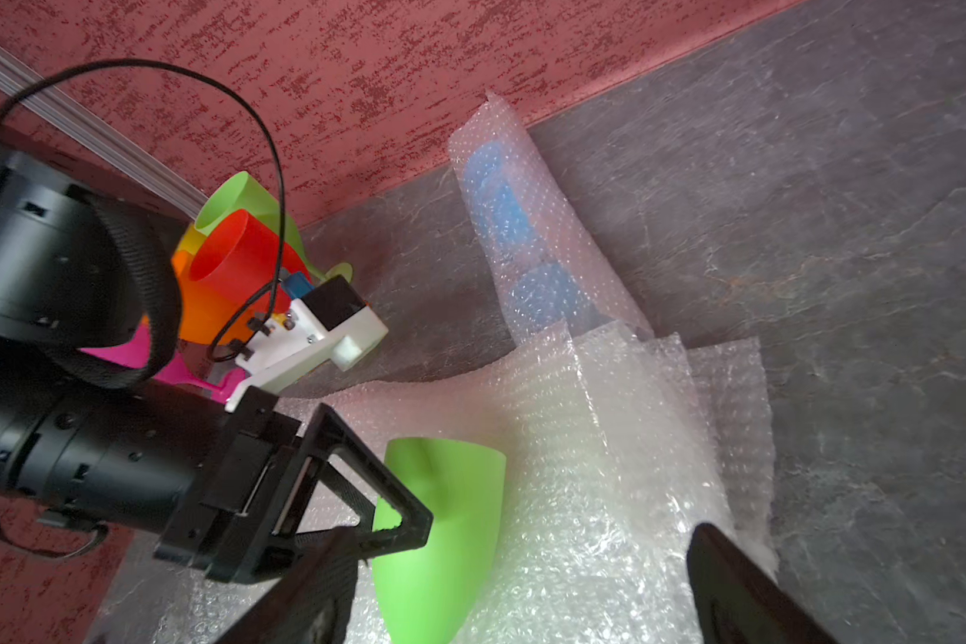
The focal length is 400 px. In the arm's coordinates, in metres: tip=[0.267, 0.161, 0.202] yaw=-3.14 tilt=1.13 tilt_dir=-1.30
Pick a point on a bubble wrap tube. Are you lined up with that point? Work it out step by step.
Bubble wrap tube: pixel (582, 268)
Going straight down, the gripper lands at: (665, 589)
Offset right in the image ≈ -0.013 m
Offset up in the image ≈ 0.181 m
Image right, in the arm's axes = (cos(yaw), sin(yaw)) = (cos(-3.14), sin(-3.14)) = (-1.000, -0.002)
Image up, in the arm's axes = (-sin(yaw), cos(yaw)) = (0.002, -1.000)
Move = offset right × image right + offset up × image up = -0.013 × (-1.000, -0.002) + 0.181 × (0.002, -1.000) = (0.013, -0.181) m
New position = tip + move = (0.267, 0.161) + (0.013, -0.181) = (0.280, -0.020) m
Distance to move = √(0.013² + (-0.181)²) = 0.181 m
Lined up (within 0.02 m)? 0.181 ≥ 0.02, so no
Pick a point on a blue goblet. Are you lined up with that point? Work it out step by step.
Blue goblet: pixel (500, 213)
Going straight down, the gripper lands at: (665, 589)
Offset right in the image ≈ -0.075 m
Offset up in the image ≈ 0.256 m
Image right, in the arm's axes = (cos(yaw), sin(yaw)) = (cos(-3.14), sin(-3.14)) = (-1.000, -0.002)
Image up, in the arm's axes = (-sin(yaw), cos(yaw)) = (0.002, -1.000)
Move = offset right × image right + offset up × image up = -0.075 × (-1.000, -0.002) + 0.256 × (0.002, -1.000) = (0.076, -0.256) m
New position = tip + move = (0.267, 0.161) + (0.076, -0.256) = (0.343, -0.095) m
Distance to move = √(0.076² + (-0.256)²) = 0.267 m
Lined up (within 0.02 m)? 0.267 ≥ 0.02, so no
